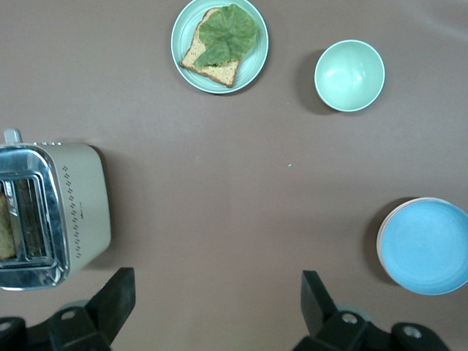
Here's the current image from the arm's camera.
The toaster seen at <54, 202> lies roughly 42.0 cm from the fingertips.
